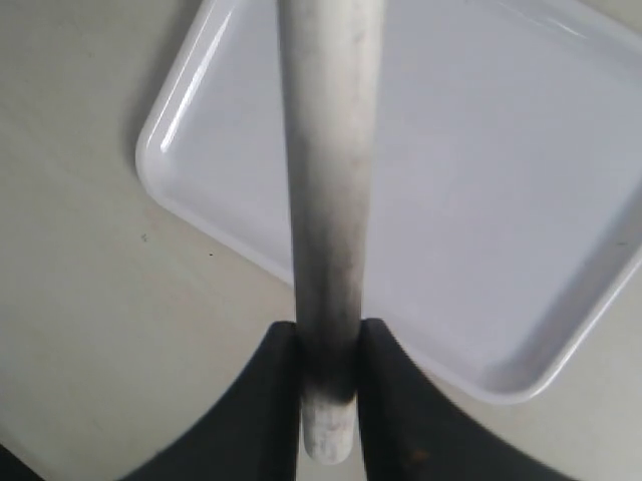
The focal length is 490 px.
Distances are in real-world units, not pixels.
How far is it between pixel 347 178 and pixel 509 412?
0.25 m

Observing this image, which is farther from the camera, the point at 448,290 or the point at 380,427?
the point at 448,290

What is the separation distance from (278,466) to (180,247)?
0.24 meters

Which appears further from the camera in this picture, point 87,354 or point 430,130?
point 87,354

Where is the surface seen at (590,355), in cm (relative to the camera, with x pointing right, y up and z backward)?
(14.4, -7.2, -26.6)

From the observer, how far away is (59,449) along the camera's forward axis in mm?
334

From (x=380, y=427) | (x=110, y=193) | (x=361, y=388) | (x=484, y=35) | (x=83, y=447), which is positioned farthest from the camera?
(x=83, y=447)

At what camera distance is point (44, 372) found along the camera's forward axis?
0.33 meters

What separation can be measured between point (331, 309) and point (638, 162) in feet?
0.72

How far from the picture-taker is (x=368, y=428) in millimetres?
98

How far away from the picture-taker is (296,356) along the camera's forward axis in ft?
0.34

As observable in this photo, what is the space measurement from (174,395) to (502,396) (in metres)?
0.20

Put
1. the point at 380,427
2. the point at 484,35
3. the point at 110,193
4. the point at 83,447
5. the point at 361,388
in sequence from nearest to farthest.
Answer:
the point at 380,427, the point at 361,388, the point at 484,35, the point at 110,193, the point at 83,447

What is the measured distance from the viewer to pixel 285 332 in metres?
0.11

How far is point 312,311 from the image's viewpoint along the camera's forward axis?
0.327 feet

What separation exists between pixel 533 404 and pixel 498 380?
0.087ft

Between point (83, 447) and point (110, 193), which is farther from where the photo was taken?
point (83, 447)

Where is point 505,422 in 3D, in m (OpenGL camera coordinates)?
(0.104, -0.113, -0.280)

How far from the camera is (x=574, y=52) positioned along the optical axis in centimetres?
24.3

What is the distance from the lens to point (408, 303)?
0.28 metres

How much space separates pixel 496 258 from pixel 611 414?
4.16 inches

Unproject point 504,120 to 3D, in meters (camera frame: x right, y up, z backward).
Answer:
(0.095, 0.052, -0.255)

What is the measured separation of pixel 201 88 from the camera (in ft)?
0.92
